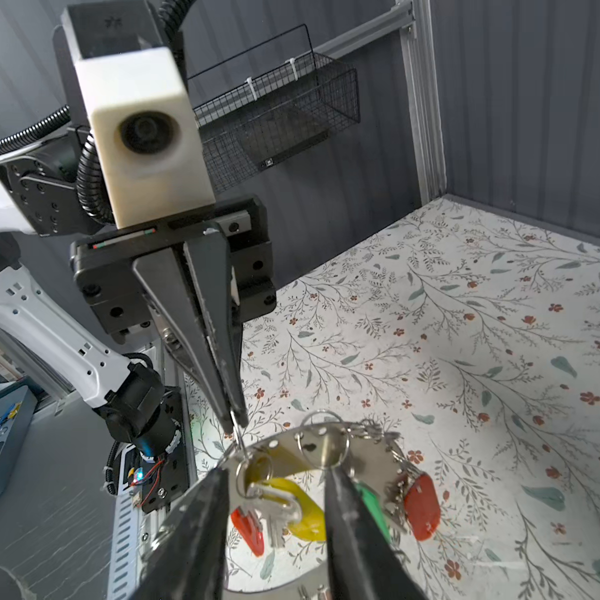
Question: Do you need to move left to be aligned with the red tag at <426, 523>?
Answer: No.

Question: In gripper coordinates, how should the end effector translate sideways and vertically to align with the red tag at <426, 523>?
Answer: 0.063 meters to the right; 0.056 meters down.

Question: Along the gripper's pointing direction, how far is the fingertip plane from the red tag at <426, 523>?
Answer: ~0.022 meters.

